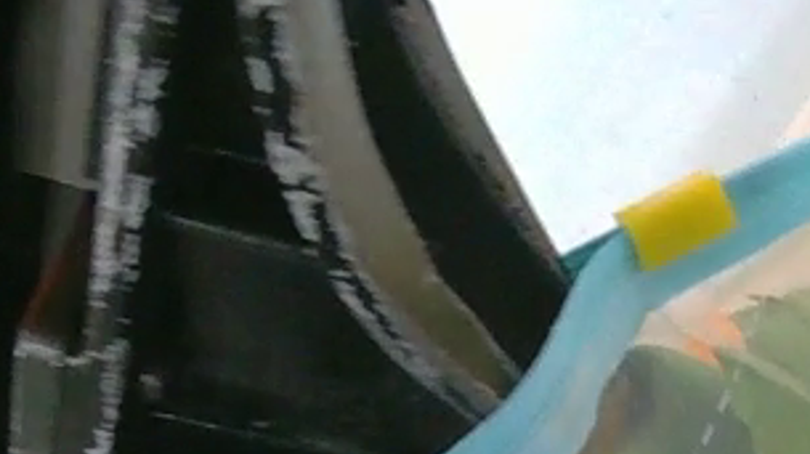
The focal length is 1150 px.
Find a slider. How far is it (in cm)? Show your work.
Pixel: (678, 219)
Endpoints: (631, 243), (726, 196)
Size in pixels = sqrt((726 - 631)^2 + (243 - 196)^2) = 106 px
True size ≈ 1.5 cm
Depth = focal length * true size / size in pixels = 1150 * 1.5 / 106 = 16.3 cm
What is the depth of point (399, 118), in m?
0.145
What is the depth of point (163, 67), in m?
0.095
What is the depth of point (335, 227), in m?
0.105
